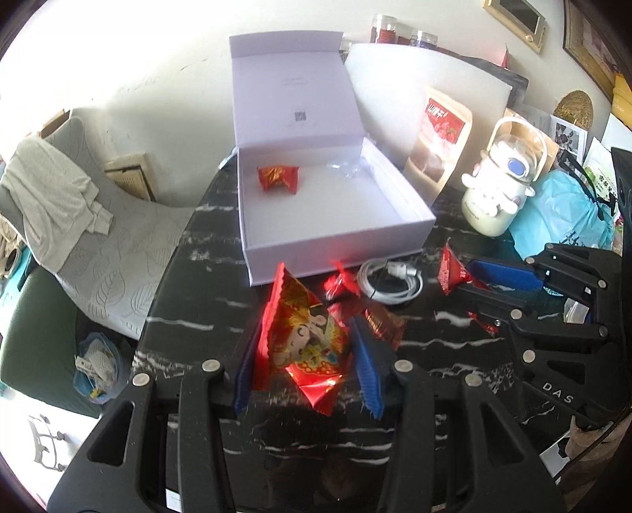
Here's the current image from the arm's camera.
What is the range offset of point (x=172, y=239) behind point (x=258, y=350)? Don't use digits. fifty-nine centimetres
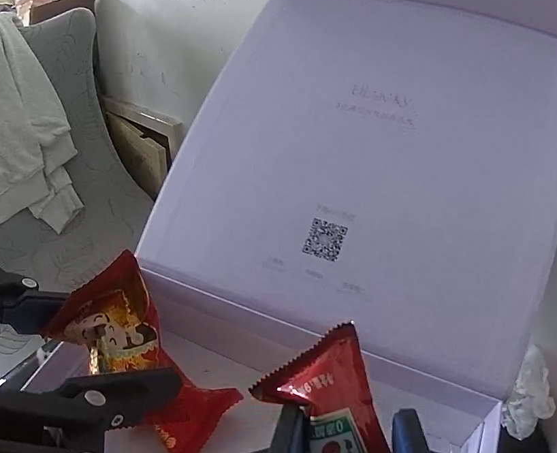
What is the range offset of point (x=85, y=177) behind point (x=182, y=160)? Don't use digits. fifty-four centimetres
